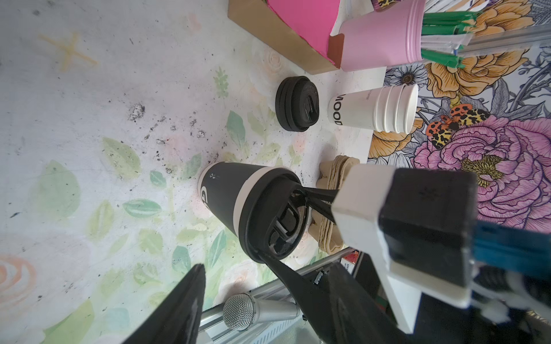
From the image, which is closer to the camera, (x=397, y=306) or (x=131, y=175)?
(x=397, y=306)

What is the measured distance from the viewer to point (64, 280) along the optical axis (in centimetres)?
17.2

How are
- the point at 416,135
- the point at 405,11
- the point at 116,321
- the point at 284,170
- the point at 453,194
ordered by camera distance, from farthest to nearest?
the point at 416,135 → the point at 405,11 → the point at 116,321 → the point at 284,170 → the point at 453,194

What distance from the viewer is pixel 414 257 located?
7.1 centimetres

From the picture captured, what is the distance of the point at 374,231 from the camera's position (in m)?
0.073

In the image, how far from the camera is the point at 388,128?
38.3 centimetres

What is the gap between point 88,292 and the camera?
18.7 cm

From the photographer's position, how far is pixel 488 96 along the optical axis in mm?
607

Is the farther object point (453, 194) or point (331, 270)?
point (331, 270)

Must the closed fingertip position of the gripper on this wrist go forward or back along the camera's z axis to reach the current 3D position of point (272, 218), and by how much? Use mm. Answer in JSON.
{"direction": "forward", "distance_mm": 67}

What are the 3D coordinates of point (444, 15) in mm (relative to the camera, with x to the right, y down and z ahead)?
(292, -236, 322)

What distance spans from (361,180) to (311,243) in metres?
0.470

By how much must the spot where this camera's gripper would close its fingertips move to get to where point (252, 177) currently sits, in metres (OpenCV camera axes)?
(-0.016, -0.041, 0.088)

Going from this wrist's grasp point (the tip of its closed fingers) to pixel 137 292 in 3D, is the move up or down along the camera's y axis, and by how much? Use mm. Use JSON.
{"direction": "down", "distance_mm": 83}

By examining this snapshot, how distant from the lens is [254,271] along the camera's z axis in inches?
14.18

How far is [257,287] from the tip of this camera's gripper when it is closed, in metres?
0.327

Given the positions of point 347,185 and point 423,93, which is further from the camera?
point 423,93

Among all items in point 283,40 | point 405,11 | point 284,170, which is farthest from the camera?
point 405,11

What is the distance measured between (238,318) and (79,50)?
1.136 feet

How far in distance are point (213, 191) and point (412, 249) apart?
188 millimetres

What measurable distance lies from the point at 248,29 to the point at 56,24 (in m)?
0.193

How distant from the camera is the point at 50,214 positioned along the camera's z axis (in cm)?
16.0

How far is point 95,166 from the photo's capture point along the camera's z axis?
0.176 m

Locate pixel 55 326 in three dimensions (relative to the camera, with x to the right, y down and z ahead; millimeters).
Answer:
(-192, 135, 173)

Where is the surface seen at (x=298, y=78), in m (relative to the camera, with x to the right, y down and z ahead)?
(0.047, -0.137, 0.320)

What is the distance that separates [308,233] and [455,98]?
679 millimetres

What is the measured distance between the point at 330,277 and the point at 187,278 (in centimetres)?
6.6
